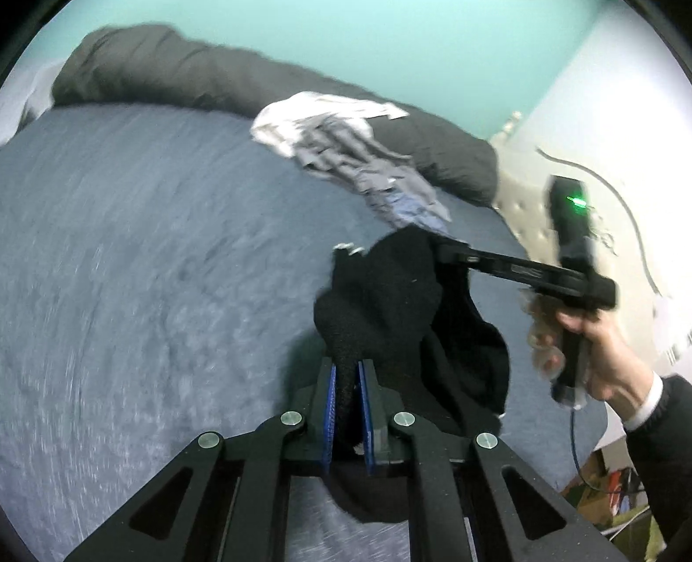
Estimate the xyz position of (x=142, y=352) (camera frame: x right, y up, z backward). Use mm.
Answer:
(-206, -69, -208)

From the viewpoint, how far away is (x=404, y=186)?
2.764 ft

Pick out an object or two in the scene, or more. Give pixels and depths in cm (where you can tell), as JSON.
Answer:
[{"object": "black knitted garment", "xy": [389, 297]}, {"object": "blue-grey bed sheet", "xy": [148, 240], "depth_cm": 28.8}]

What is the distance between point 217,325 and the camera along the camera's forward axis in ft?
0.900

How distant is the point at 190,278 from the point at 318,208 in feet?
0.998

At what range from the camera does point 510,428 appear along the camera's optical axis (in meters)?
0.397

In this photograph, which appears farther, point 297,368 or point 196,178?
point 196,178

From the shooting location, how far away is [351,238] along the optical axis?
1.690ft

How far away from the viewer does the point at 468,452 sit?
61mm

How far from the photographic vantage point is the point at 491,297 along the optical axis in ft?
2.211

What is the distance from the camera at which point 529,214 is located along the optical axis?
1.060 m

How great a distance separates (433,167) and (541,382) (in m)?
0.838

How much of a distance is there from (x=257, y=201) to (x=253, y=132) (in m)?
0.291

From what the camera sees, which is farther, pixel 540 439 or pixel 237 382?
pixel 540 439

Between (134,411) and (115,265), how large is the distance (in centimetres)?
17.9

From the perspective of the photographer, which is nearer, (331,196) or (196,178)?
(196,178)

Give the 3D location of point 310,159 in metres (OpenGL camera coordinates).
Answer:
(-0.087, 0.296, -0.608)

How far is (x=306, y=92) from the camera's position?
630mm
